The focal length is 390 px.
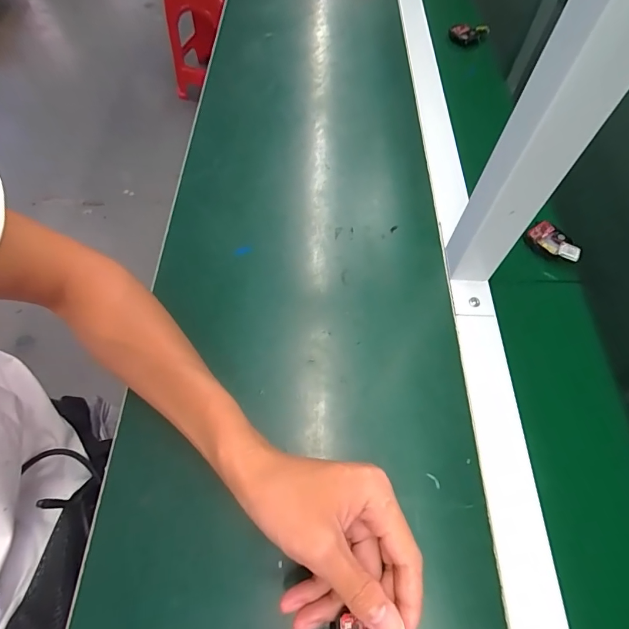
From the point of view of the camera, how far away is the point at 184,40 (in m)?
1.458

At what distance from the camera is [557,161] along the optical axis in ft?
0.877

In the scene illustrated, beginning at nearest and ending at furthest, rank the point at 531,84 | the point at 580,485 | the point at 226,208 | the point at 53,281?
1. the point at 531,84
2. the point at 53,281
3. the point at 580,485
4. the point at 226,208

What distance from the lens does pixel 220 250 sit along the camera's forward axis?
40.9 cm

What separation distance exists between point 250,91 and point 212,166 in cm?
16.1

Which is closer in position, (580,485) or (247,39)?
(580,485)

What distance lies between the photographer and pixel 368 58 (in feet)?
1.870

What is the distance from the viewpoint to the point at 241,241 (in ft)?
1.359

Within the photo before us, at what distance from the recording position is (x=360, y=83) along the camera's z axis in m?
0.538

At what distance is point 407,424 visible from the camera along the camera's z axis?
32.8cm

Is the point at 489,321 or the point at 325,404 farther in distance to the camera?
the point at 489,321

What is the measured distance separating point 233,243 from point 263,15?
488mm

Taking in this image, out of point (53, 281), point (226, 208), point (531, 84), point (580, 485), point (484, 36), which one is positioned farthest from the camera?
point (484, 36)

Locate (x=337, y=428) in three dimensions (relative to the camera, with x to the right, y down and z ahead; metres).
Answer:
(0.019, 0.096, 0.328)

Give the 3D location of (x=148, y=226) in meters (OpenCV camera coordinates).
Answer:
(-0.609, -0.322, 1.425)

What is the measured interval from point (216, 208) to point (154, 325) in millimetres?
171

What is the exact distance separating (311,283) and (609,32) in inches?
10.86

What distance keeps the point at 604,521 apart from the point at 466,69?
0.660 m

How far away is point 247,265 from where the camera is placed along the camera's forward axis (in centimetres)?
40.5

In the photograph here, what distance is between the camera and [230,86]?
53.9 centimetres

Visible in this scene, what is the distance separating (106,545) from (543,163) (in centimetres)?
41.2

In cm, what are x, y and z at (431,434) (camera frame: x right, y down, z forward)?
(9.8, 10.0, 32.5)

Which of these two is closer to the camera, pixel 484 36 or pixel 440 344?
pixel 440 344
